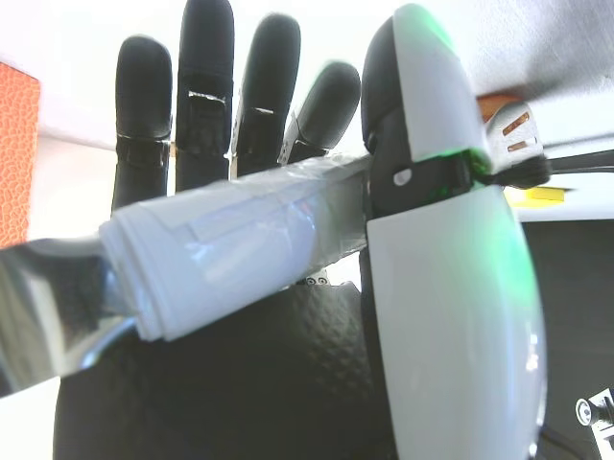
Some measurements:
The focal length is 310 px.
Q1. What depth does the camera see the spot at pixel (590, 34) at?
A. 6.8cm B. 11.4cm C. 32.4cm D. 19.2cm
A1. B.

Q2. Between the spot at pixel (453, 31) and the spot at pixel (104, 186), what's closest to the camera?
A. the spot at pixel (104, 186) B. the spot at pixel (453, 31)
A2. B.

Q3. How far does the camera sit from the spot at pixel (35, 90)?
A. 17.9cm B. 106.5cm C. 58.8cm D. 32.5cm
A3. A.

Q4. How far away from the viewer does the spot at pixel (8, 218) sit?
A. 17.3cm B. 10.6cm C. 6.5cm D. 4.0cm
A4. A.

Q5. The spot at pixel (97, 164) is further than the spot at pixel (11, 186) by how much?
A. 3.3cm B. 5.3cm C. 8.5cm D. 13.6cm
A5. D.

Q6. Please compute the straight-line distance between the spot at pixel (97, 164) and the spot at pixel (590, 34).
A. 27.6cm B. 38.8cm C. 54.5cm
A6. B.

